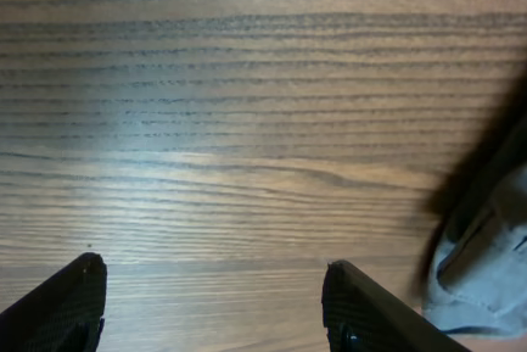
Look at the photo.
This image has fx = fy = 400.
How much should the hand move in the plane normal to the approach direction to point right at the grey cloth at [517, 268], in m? right 0.159 m, then down 0.083 m
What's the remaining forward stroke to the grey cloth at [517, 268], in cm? 8.4 cm
